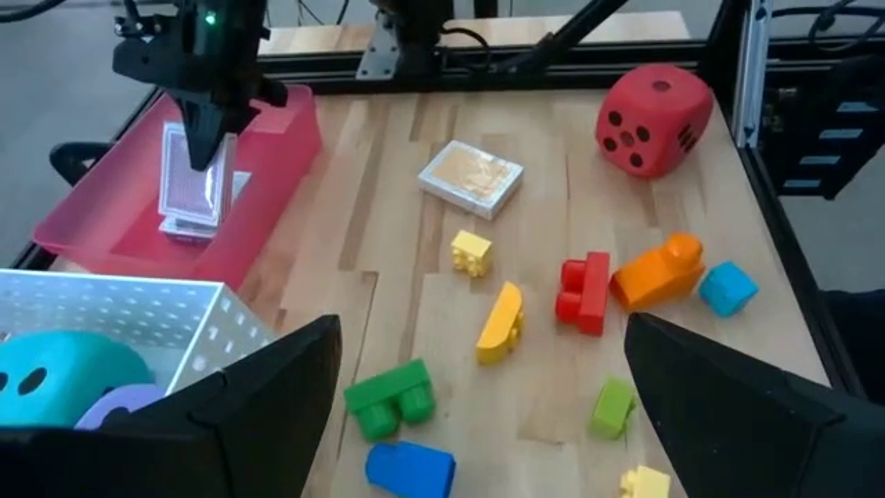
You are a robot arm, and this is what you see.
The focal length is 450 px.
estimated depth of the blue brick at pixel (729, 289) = 14 in
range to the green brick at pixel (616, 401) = 12 in
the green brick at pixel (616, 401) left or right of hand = Right
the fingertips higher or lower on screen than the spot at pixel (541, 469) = Higher
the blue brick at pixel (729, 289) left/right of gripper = Right
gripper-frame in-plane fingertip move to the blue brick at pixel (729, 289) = Right: 8 in, down: 4 in
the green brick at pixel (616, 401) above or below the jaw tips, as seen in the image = Below
